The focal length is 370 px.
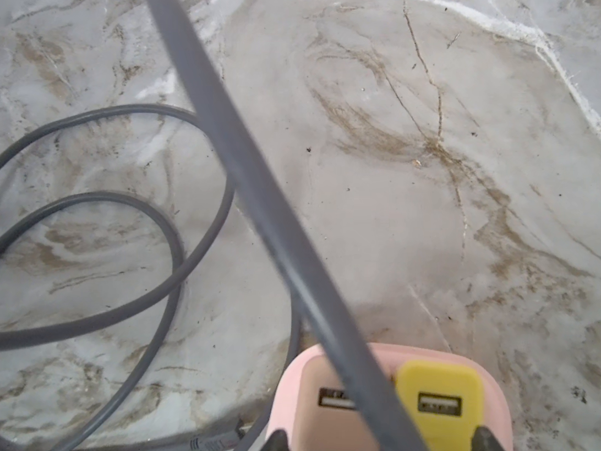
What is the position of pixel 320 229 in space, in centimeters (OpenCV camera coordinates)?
(1.2, 0.2, 20.8)

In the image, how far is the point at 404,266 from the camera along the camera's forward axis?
0.617 feet

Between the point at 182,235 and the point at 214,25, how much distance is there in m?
0.145

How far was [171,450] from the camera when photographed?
18.8 centimetres

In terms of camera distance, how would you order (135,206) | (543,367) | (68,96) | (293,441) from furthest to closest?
1. (68,96)
2. (135,206)
3. (543,367)
4. (293,441)

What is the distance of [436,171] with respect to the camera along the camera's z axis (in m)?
0.202

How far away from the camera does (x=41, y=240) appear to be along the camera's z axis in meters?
0.252

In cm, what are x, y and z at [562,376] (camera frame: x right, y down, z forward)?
(12.2, 6.6, 15.0)

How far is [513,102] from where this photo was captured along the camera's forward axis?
0.666ft

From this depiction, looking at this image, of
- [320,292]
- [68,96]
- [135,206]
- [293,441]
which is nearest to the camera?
[320,292]

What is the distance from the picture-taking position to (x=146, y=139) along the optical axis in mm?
260

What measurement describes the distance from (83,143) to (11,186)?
0.047 m

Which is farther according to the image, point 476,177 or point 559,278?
point 476,177

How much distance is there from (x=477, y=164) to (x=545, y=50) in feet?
0.291

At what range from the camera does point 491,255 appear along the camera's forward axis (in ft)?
0.582

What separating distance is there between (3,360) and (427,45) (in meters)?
0.292

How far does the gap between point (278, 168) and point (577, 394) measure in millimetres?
192

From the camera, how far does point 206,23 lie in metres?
0.283

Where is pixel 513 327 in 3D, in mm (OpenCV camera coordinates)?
(104, 47, 163)

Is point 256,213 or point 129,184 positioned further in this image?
point 129,184

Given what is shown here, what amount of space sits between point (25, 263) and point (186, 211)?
0.307 feet

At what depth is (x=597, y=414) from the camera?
14.1 cm
